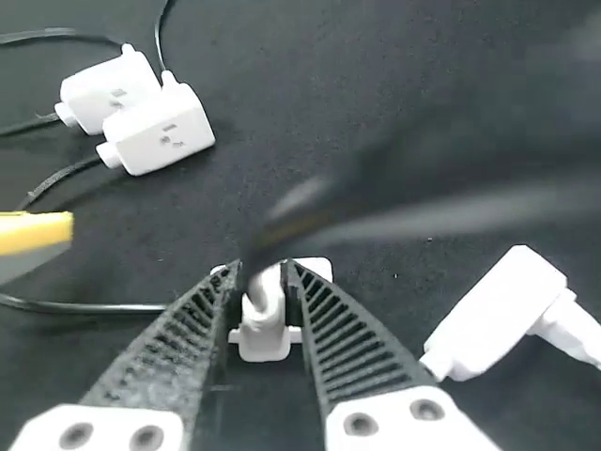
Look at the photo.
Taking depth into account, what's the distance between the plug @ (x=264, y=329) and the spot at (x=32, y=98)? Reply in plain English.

Measured point to point, the plug @ (x=264, y=329) and the spot at (x=32, y=98) are 248 mm apart.

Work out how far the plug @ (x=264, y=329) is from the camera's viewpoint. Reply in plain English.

The range from the camera to the plug @ (x=264, y=329) is 128 mm.

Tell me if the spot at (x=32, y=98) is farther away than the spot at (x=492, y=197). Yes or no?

Yes.

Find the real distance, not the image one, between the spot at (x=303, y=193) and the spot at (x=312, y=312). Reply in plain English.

The 3D distance between the spot at (x=303, y=193) and the spot at (x=312, y=312) comes to 106 mm.

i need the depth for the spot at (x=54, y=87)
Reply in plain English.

The range from the camera to the spot at (x=54, y=87) is 282 mm.

